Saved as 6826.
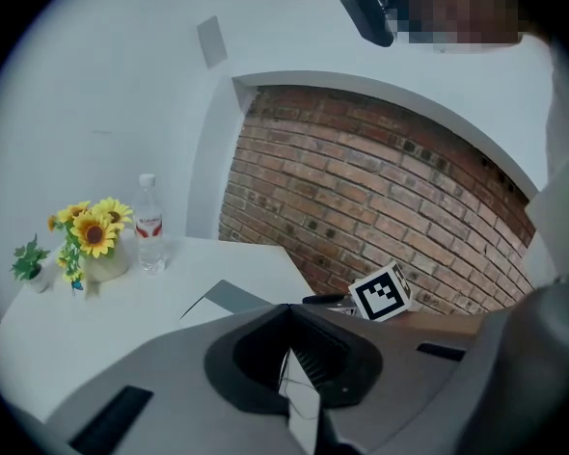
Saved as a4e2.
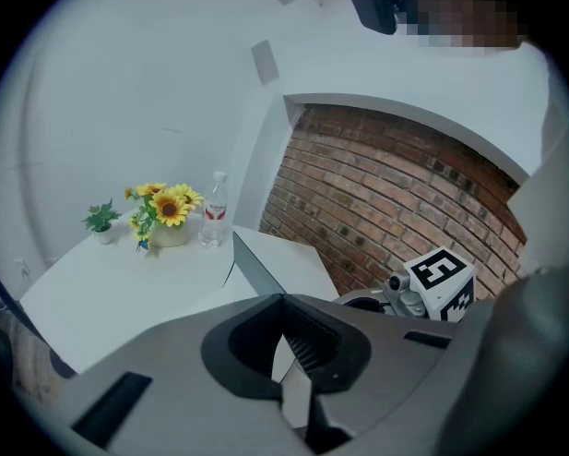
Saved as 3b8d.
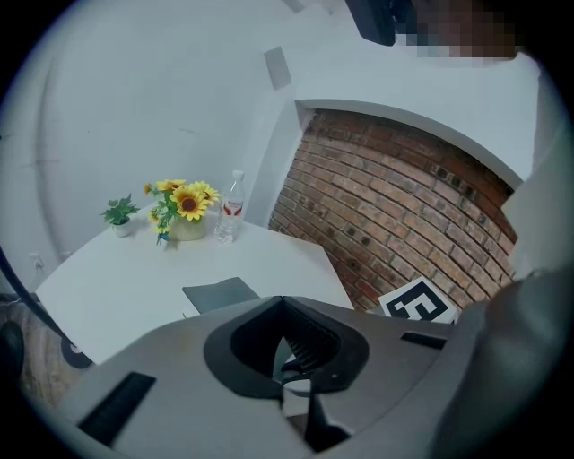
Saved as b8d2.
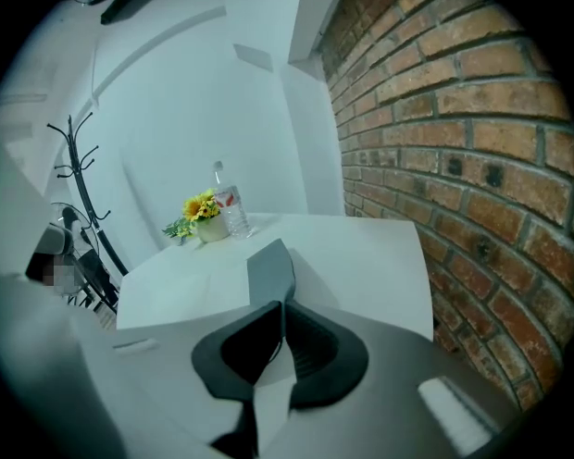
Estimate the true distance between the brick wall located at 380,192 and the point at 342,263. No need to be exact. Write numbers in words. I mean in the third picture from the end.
thirty-five centimetres

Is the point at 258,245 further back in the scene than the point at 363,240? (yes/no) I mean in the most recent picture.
yes

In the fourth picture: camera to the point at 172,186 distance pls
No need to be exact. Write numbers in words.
seventy-three centimetres

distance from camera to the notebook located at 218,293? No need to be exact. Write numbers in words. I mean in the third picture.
twenty-six centimetres

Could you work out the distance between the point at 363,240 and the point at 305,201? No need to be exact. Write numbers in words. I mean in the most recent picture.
forty-seven centimetres

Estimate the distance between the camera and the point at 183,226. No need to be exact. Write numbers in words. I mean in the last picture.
thirty-eight centimetres

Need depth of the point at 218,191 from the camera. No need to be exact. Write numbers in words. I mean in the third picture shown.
seventy-five centimetres

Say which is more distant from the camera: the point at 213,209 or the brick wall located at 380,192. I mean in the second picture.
the brick wall located at 380,192

